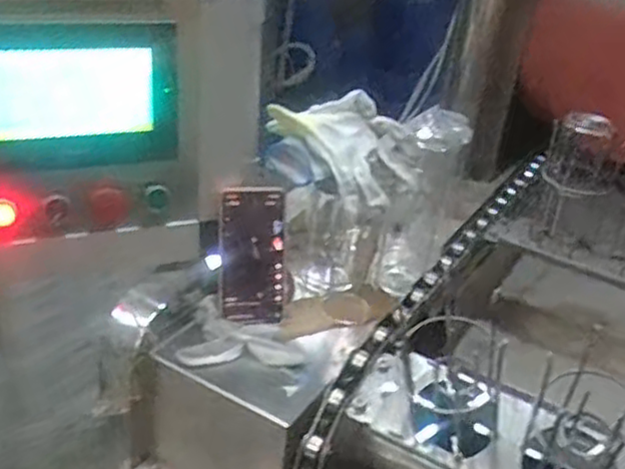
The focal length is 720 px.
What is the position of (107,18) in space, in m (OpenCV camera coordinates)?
(-0.202, -0.212, 0.714)

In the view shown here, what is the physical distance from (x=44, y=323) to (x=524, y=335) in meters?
1.253

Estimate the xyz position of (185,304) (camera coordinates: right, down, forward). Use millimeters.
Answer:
(-151, 83, 860)

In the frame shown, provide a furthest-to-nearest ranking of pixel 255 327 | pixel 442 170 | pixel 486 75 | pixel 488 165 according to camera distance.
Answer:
pixel 488 165 → pixel 486 75 → pixel 442 170 → pixel 255 327

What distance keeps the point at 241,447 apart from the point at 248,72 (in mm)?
421

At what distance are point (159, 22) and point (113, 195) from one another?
193 millimetres

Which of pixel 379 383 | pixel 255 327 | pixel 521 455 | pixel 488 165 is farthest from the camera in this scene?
pixel 488 165

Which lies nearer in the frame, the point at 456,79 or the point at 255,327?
the point at 255,327

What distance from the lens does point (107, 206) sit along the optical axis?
792 mm

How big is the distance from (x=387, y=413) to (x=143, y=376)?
279 mm

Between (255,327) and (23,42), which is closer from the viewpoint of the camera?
(23,42)

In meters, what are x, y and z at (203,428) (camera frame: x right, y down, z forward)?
(-0.119, 0.213, 0.794)

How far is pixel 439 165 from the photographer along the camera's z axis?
1.094 meters

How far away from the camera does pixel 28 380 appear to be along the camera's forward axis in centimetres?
183.9

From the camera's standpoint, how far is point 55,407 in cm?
187.5

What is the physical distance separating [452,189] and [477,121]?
0.185m

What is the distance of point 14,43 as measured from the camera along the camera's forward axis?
69.1 centimetres

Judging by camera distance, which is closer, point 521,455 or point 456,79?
point 521,455

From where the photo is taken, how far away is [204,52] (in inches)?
30.18

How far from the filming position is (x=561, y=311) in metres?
1.281

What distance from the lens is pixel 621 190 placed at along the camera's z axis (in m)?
0.953

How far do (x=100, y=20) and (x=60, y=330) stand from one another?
1.329 meters

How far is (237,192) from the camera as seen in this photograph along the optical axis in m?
0.820
